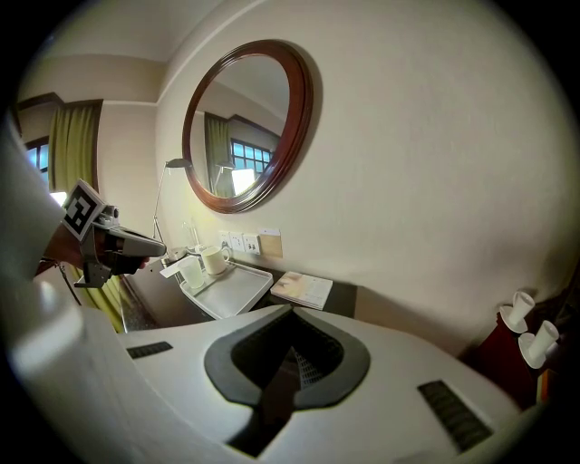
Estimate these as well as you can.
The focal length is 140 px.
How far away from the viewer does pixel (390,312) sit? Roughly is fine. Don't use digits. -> thirty-nine centimetres
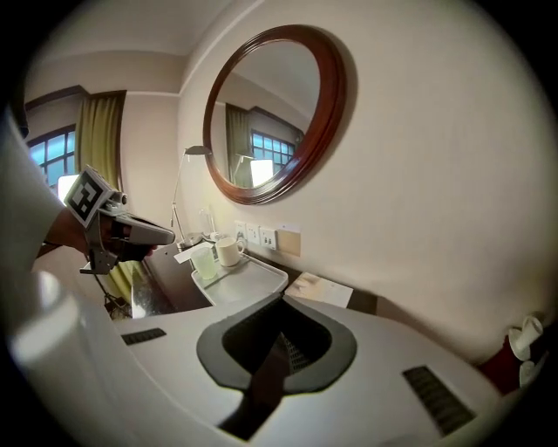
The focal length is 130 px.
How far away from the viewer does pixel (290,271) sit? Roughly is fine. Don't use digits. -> forty-nine centimetres
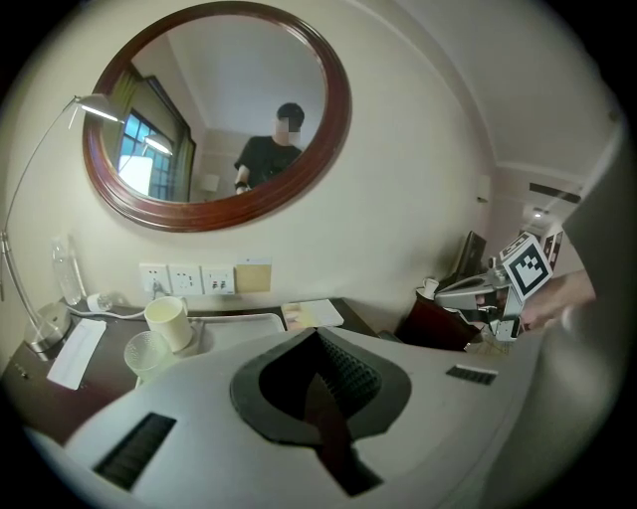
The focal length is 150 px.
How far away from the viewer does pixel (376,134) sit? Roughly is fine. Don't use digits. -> forty-four centimetres
